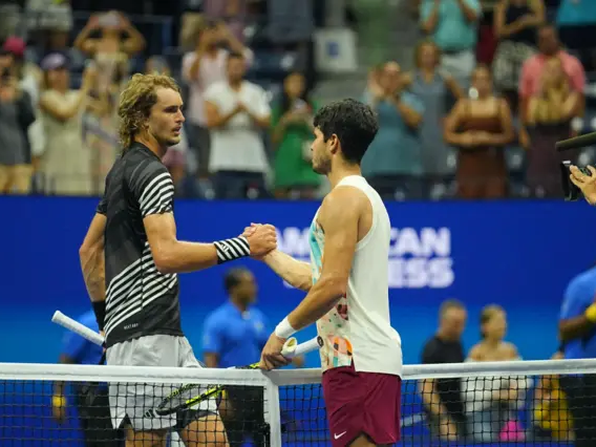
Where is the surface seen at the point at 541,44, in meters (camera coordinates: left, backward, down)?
(-2.63, -23.78, -1.93)

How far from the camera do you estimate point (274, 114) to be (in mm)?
22804

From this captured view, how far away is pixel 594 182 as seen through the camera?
1113cm

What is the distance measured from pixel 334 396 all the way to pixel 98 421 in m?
4.77

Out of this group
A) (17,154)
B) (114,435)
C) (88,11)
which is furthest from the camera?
(88,11)

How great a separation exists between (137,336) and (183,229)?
11446 millimetres

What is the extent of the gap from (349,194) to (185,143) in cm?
1322

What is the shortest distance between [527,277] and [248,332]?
4.61m

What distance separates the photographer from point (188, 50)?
24.6 meters

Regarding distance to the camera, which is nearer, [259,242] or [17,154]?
[259,242]

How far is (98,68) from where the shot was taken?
2272 centimetres

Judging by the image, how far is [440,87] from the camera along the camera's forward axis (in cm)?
2323

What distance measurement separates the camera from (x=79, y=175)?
71.5 feet

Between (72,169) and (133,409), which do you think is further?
(72,169)

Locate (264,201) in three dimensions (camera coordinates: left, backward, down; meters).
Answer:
(0.32, -21.64, -0.21)

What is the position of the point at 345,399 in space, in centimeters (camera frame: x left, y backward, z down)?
(-21, -956, 76)

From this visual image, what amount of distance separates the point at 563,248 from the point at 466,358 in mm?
2070

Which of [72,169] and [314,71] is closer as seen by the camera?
[72,169]

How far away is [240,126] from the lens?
2230 cm

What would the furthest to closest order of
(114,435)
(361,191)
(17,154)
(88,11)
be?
1. (88,11)
2. (17,154)
3. (114,435)
4. (361,191)

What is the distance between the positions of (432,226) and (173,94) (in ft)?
38.4

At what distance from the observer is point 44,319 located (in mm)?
21306

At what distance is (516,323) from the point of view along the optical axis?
22.2m
